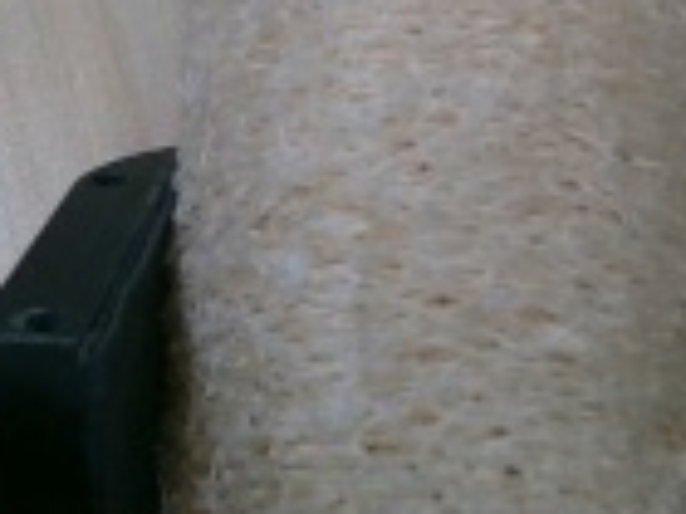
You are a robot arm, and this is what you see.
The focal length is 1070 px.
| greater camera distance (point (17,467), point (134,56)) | Point (134,56). |
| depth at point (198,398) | 7.0 centimeters. |
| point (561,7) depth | 6.2 centimeters. |
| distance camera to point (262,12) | 6.5 centimeters. |
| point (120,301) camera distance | 7.1 centimeters. |
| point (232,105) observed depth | 6.6 centimeters. |
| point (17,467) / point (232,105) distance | 2.6 centimeters. |
